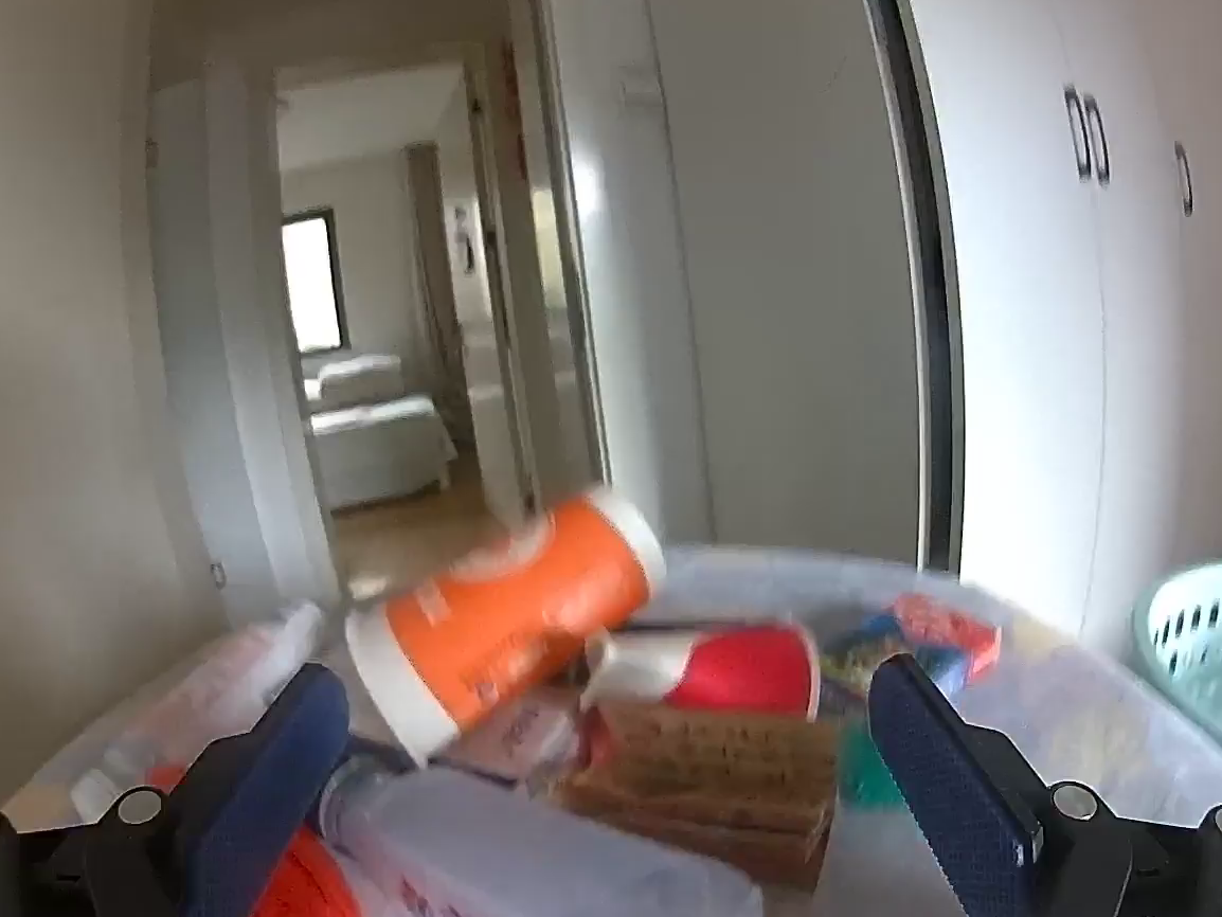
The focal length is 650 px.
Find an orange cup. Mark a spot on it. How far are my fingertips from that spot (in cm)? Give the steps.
Where the fingertips would meet: at (608, 655), depth: about 13.1 cm
Orange cup: at (489, 628), depth: about 22.4 cm
Forward = object depth - fingertip depth = 22.4 - 13.1 = 9.3 cm
Right of the fingertips: about -4.2 cm
Down from the fingertips: about 1.6 cm
Straight-line distance = sqrt(forward^2 + right^2 + down^2) = sqrt(9.3^2 + (-4.2)^2 + 1.6^2) = 10.3 cm
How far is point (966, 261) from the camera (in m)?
0.568
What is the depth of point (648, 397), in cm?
114.0
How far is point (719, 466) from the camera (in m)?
1.153
